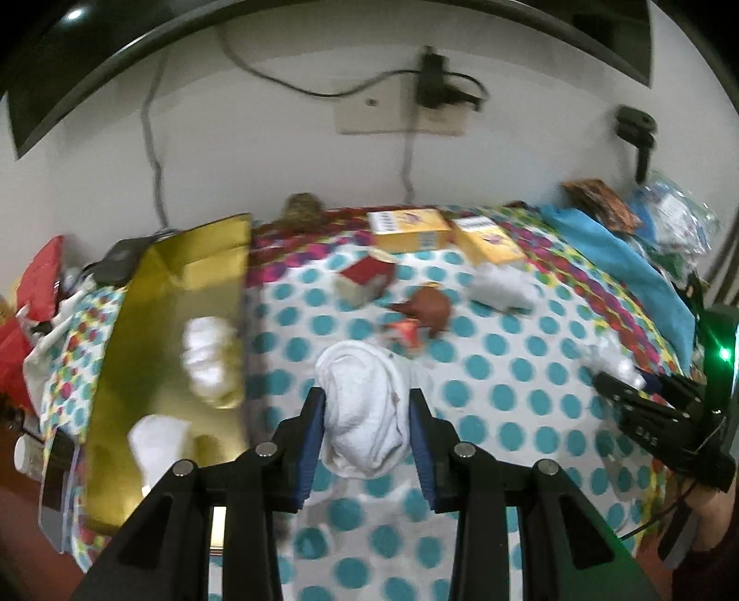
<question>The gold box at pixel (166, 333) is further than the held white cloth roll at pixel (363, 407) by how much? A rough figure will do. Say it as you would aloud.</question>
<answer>Fourteen centimetres.</answer>
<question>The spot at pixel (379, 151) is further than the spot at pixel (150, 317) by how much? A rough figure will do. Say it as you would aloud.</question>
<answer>Seven centimetres.</answer>
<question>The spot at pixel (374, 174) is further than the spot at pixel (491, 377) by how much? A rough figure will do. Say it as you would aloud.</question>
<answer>Fifteen centimetres.</answer>
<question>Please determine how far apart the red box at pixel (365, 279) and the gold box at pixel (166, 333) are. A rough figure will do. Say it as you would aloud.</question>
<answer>Twenty-two centimetres.</answer>
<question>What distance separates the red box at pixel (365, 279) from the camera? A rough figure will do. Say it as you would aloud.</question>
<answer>Twenty-five centimetres.</answer>
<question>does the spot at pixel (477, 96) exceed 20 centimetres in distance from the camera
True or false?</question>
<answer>True.</answer>
